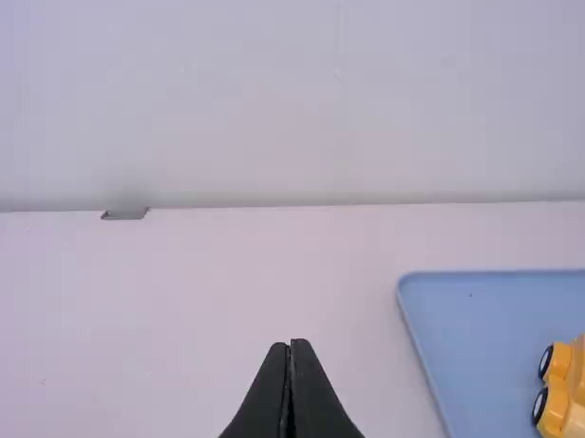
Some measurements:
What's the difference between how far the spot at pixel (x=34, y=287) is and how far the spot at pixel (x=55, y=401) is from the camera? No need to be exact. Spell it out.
five inches
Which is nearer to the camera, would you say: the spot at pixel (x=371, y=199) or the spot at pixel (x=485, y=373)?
the spot at pixel (x=485, y=373)
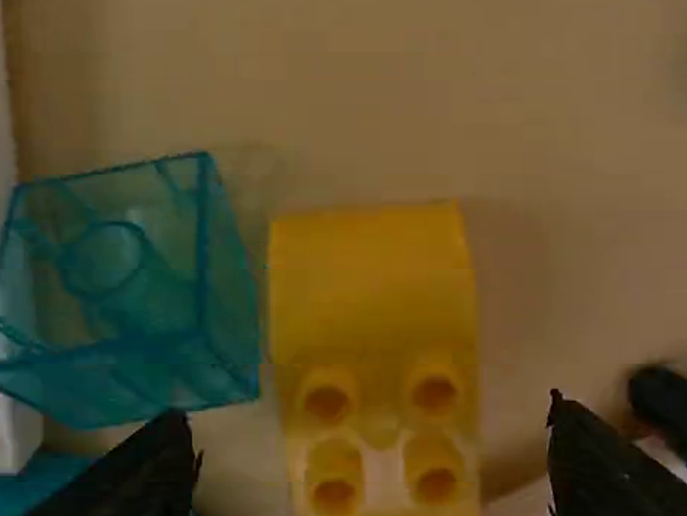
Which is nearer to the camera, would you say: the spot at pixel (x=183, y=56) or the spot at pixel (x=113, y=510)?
the spot at pixel (x=113, y=510)
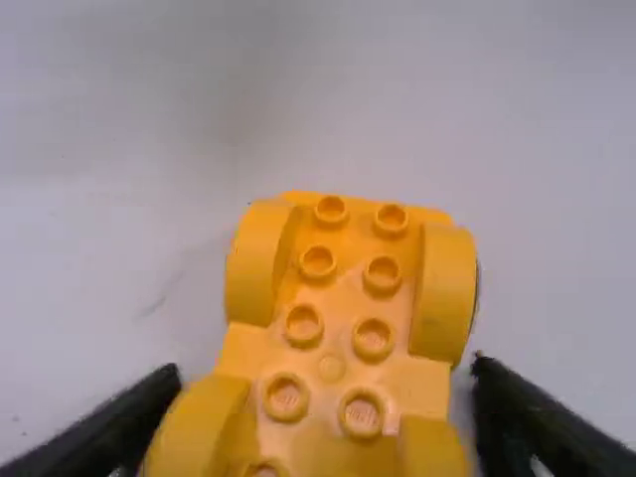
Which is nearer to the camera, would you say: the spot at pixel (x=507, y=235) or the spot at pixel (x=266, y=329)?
the spot at pixel (x=266, y=329)
